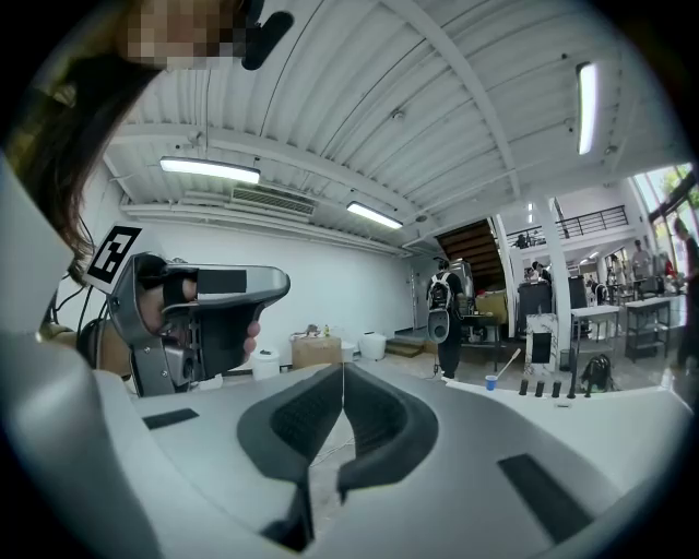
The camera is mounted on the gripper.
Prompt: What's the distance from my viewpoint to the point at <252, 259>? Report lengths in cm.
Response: About 260.5 centimetres

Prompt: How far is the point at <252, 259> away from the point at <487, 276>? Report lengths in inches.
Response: About 210.1 inches

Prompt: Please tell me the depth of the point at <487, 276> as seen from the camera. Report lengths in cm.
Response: About 349.8 centimetres

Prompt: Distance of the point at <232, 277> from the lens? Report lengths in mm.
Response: About 118 millimetres

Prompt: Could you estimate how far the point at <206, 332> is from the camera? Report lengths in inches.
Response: About 4.8 inches

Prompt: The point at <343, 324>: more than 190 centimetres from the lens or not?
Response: Yes

